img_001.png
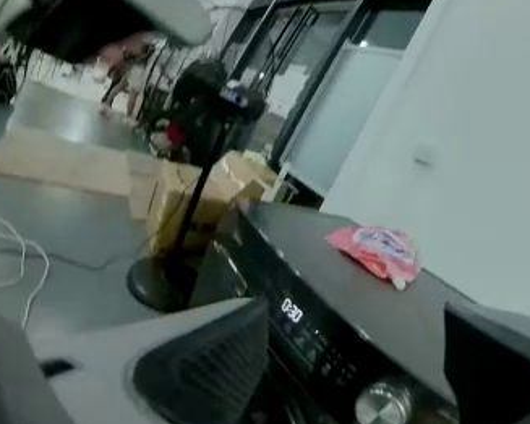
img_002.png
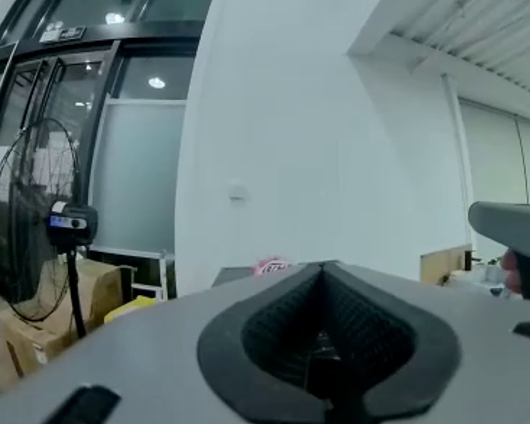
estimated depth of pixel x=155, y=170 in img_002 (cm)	169.4
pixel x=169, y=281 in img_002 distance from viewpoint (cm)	170.8
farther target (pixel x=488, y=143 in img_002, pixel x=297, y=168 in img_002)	pixel x=488, y=143 in img_002
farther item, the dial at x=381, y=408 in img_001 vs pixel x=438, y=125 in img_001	pixel x=438, y=125 in img_001
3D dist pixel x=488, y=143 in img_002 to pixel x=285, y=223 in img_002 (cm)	272.4
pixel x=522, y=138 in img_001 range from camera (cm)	55.2
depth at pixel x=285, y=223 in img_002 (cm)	139.5
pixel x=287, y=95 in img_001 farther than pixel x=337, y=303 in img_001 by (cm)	187.2
